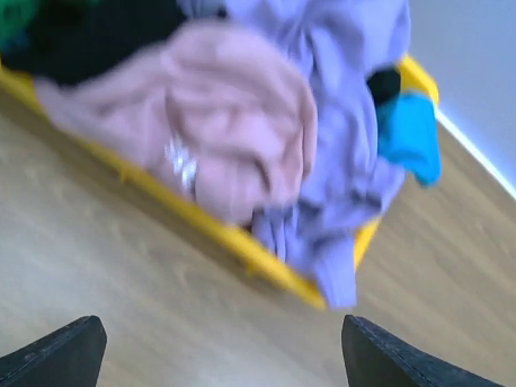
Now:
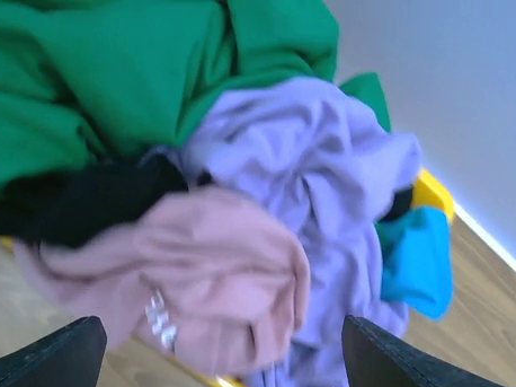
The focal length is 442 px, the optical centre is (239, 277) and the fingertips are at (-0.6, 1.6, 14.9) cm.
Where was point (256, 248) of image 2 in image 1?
[270, 82]
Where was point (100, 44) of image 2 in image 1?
out of view
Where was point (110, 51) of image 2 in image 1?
out of view
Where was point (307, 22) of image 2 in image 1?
out of view
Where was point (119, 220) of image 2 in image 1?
[147, 42]
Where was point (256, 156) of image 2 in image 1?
[266, 1]
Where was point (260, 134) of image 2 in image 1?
out of view
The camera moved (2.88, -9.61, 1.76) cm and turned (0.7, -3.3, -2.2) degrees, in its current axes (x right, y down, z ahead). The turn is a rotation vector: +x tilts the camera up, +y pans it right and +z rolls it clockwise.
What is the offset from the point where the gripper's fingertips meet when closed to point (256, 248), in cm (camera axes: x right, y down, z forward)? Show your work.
In image 1: (270, 82)
Lens distortion: small
Corrected for the turn = (270, 82) rotated by (-0.7, 3.3, 2.2) degrees = (303, 89)
Disparity in y = 89 - 248 = -159 px
Pixels from centre = 89 - 277 = -188 px
Depth = (focal length · move down - pixels from centre · move ahead) / disparity = (442 · (-9.61) - (-188) · 1.76) / (-159) = (-4247.62 - (-330.88)) / (-159) = -3916.74 / (-159) = 24.6 cm
Right of the camera = (x - centre x) · depth / focal length = (256 - 239) · 24.6 / 442 = 0.9 cm
Down from the camera = (y - centre y) · depth / focal length = (248 - 277) · 24.6 / 442 = -1.6 cm
From the fingertips = (right, down, depth) - fingertips = (0.9, -1.6, 24.6) - (-0.6, 1.6, 14.9) = (1.5, -3.2, 9.7) cm
Between the fingers? no
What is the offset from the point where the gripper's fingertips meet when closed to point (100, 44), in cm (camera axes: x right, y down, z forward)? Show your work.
In image 1: out of view, so can't triangulate
Depth by eye ≈ 21.1 cm
Right of the camera = (x - centre x) · depth / focal length = (100 - 239) · 21.1 / 442 = -6.6 cm
Down from the camera = (y - centre y) · depth / focal length = (44 - 277) · 21.1 / 442 = -11.1 cm
From the fingertips = (right, down, depth) - fingertips = (-6.6, -11.1, 21.1) - (-0.6, 1.6, 14.9) = (-6.0, -12.7, 6.2) cm
Between the fingers? no
